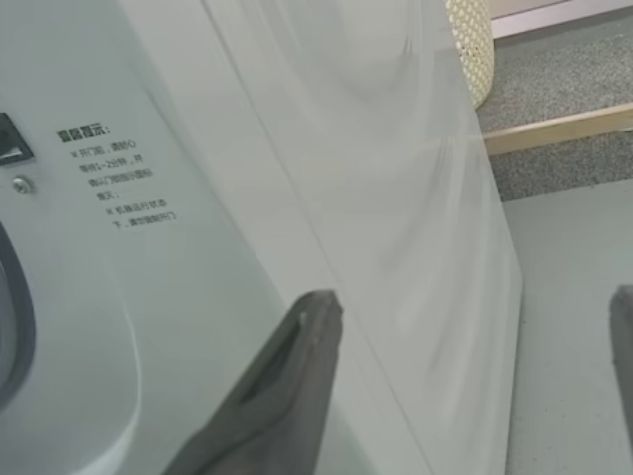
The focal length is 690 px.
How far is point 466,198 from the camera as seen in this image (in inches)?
26.54

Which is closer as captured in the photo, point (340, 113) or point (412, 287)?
point (340, 113)

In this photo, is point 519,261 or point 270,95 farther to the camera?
point 519,261

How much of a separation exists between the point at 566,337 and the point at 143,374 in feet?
1.84

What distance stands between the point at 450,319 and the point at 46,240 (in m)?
0.32

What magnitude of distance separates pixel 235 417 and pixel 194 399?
0.32 meters

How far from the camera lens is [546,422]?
28.16 inches

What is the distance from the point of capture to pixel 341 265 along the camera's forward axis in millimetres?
409

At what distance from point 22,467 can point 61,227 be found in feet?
0.81

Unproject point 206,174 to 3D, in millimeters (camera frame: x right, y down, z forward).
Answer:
(-46, -27, 313)

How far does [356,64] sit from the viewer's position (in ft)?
1.50

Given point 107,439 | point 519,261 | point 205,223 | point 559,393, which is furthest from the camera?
point 519,261

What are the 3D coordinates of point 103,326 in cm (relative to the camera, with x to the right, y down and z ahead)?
(-11.6, 5.0, 42.2)

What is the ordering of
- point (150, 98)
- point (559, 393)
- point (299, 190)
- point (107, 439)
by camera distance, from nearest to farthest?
point (150, 98) → point (299, 190) → point (107, 439) → point (559, 393)

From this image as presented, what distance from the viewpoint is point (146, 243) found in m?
0.34

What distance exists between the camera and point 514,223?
1033 millimetres

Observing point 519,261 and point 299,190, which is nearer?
point 299,190

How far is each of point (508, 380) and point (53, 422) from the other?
0.45m

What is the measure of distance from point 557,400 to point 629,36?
0.71 metres

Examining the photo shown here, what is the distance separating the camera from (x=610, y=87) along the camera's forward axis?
39.37 inches

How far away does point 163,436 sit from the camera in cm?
43.7

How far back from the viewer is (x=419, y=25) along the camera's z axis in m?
0.59

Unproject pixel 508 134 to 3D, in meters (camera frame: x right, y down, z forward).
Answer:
(0.292, -0.159, 1.019)
